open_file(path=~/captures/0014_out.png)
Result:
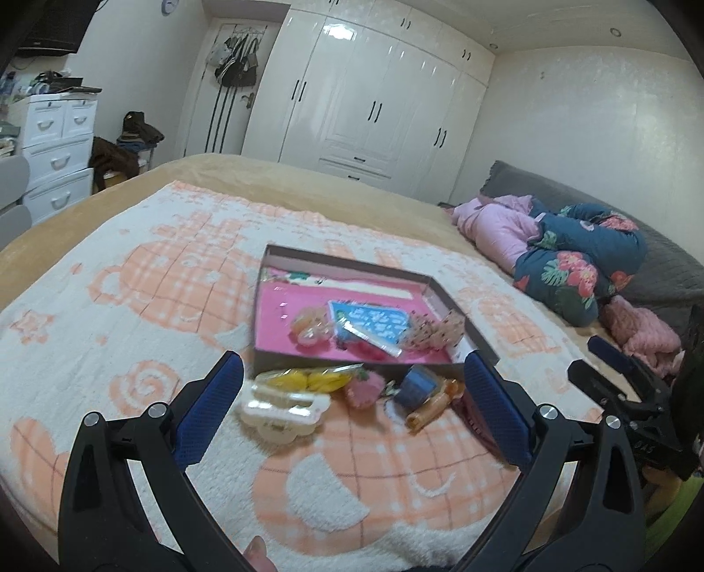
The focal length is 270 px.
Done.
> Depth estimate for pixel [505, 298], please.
around 62.9 centimeters
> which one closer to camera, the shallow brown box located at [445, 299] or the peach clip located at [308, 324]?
the peach clip
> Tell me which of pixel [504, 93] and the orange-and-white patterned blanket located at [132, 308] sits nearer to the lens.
the orange-and-white patterned blanket located at [132, 308]
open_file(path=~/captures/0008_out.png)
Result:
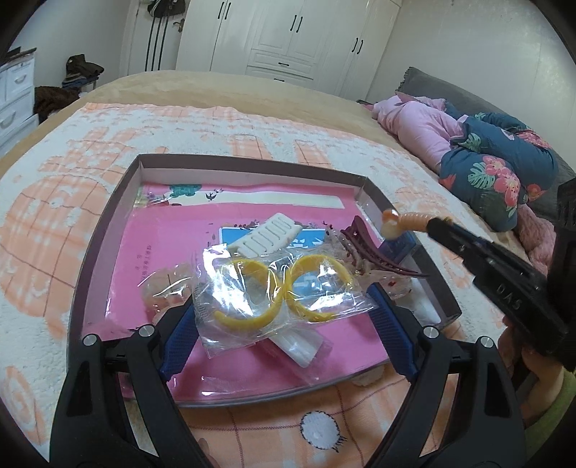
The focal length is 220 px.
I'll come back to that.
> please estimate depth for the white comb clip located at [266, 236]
around 16.0 centimeters
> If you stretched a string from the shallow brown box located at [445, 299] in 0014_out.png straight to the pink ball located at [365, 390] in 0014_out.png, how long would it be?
around 28.4 centimeters
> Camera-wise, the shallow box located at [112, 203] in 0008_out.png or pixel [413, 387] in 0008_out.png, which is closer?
pixel [413, 387] in 0008_out.png
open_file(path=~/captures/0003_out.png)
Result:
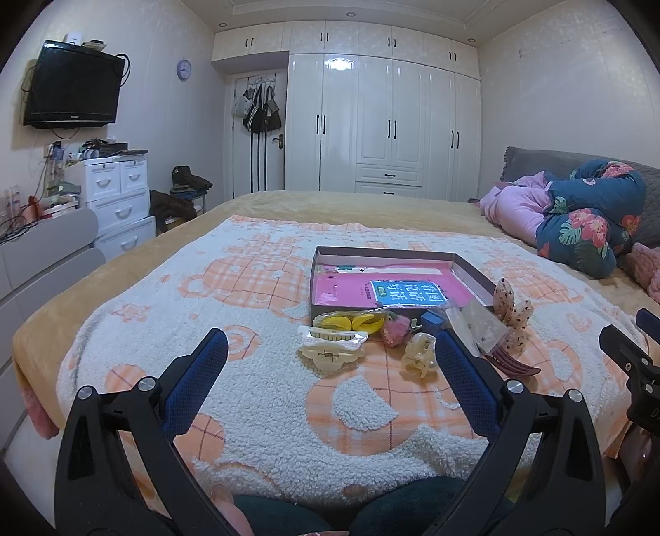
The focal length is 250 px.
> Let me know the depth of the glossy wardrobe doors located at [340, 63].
around 227.0 centimeters
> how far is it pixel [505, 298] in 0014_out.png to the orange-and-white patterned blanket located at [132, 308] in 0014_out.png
around 76.3 centimeters
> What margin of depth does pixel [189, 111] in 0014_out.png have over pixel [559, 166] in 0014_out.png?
around 79.3 centimeters
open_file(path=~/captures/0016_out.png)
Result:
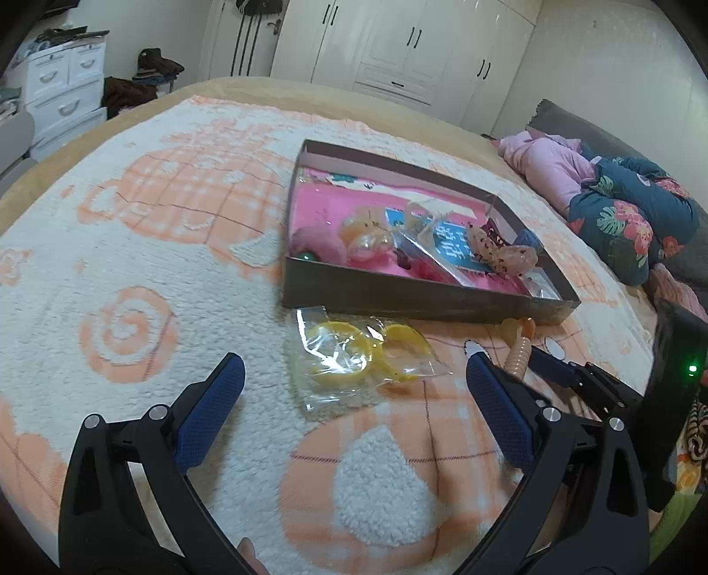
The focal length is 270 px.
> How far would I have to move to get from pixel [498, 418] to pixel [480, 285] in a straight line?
around 18.9 centimeters
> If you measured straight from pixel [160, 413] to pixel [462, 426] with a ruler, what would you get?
around 15.1 centimeters
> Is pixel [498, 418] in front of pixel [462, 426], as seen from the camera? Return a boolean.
true
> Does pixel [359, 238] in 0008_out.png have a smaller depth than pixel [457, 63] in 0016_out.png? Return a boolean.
true
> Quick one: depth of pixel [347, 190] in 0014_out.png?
around 133.3 centimeters
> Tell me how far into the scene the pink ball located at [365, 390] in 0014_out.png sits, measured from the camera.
around 22.1 centimeters
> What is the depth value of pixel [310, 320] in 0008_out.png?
around 9.5 centimeters
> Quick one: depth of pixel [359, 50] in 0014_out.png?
around 202.3 centimeters
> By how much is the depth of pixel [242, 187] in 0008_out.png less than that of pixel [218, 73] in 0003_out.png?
218.1 centimeters
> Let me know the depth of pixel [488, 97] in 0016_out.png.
around 216.3 centimeters
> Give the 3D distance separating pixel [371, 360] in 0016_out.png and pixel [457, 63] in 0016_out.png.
around 303.4 centimeters
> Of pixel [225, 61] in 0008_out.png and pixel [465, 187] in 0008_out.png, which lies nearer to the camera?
pixel [465, 187] in 0008_out.png
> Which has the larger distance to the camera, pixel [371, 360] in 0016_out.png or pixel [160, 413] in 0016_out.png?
pixel [371, 360] in 0016_out.png
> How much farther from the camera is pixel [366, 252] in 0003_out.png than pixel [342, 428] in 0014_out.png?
30.4 centimeters
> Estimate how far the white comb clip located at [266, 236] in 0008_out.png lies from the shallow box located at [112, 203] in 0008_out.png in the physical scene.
around 13.7 centimeters
